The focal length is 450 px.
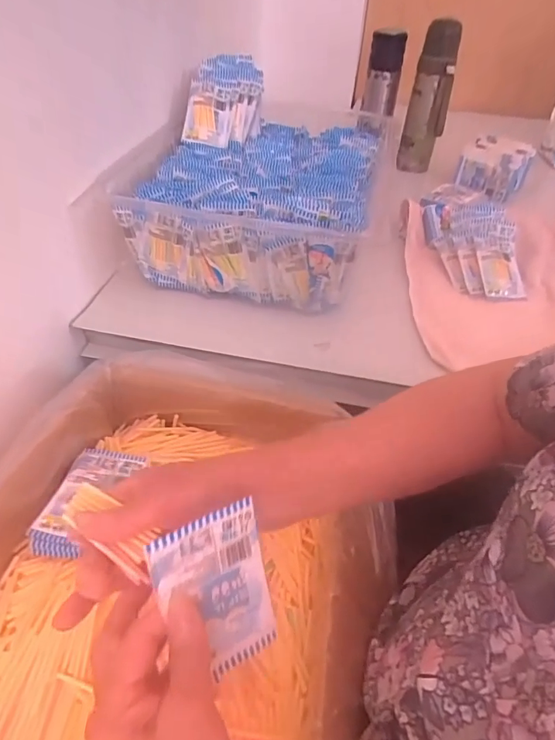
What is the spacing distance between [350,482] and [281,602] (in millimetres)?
133

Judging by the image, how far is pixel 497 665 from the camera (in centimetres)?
22.4

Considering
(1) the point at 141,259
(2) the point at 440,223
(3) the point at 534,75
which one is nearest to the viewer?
(1) the point at 141,259

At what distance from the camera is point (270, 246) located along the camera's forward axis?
520mm

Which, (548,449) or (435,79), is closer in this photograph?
(548,449)

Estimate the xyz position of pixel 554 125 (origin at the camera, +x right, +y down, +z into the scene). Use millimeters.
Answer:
(604, -534, 982)

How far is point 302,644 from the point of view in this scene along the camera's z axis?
1.172 feet

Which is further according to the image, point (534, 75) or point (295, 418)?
point (534, 75)

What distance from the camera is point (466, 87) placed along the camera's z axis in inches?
46.86

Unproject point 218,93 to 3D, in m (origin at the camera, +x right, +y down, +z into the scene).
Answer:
(-0.091, -0.429, 0.697)

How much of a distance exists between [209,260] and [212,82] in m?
0.348

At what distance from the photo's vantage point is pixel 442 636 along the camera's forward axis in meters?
0.265

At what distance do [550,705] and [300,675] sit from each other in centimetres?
19.8

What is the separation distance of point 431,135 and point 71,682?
1.003 metres

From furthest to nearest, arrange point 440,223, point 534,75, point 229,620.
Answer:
point 534,75 → point 440,223 → point 229,620

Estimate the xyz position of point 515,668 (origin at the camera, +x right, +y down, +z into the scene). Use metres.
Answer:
(0.113, 0.142, 0.214)

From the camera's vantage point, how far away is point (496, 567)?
250 millimetres

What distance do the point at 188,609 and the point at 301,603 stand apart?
15.6cm

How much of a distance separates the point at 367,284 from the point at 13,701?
0.496 meters

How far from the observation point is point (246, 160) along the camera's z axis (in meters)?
0.665

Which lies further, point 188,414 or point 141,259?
point 141,259

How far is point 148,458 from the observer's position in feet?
1.503

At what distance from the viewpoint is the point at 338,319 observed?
1.816 feet
